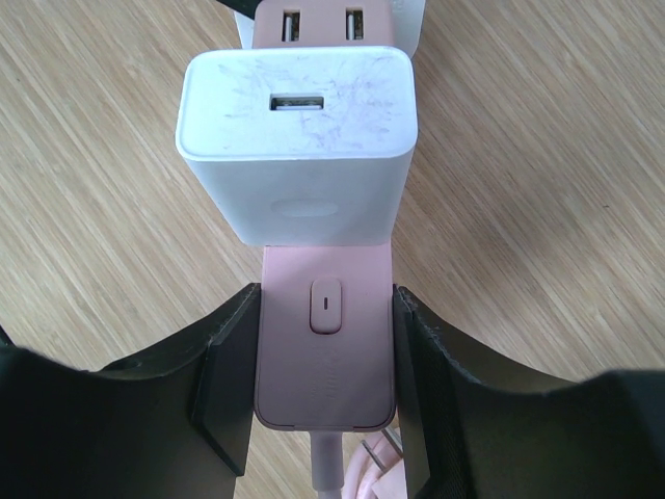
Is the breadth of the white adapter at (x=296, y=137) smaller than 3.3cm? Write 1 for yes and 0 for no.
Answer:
0
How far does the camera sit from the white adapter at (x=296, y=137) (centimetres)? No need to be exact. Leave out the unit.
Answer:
9
